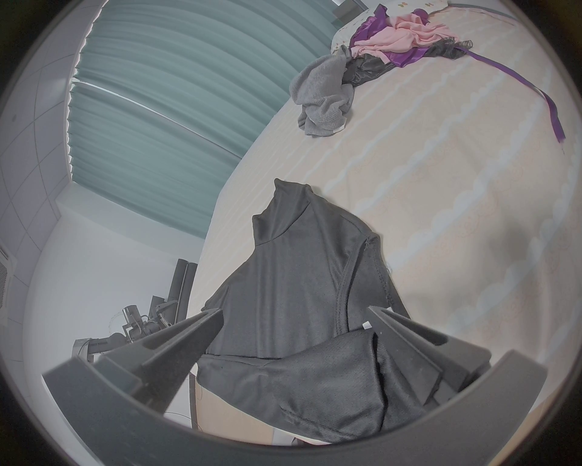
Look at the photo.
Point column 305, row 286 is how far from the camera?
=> Estimated at 0.203 m.
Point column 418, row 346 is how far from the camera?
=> Estimated at 0.043 m.
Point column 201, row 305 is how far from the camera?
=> Estimated at 0.590 m.
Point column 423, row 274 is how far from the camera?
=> Estimated at 0.109 m.
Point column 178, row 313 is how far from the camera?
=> Estimated at 1.659 m.
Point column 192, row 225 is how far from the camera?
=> Estimated at 2.272 m.
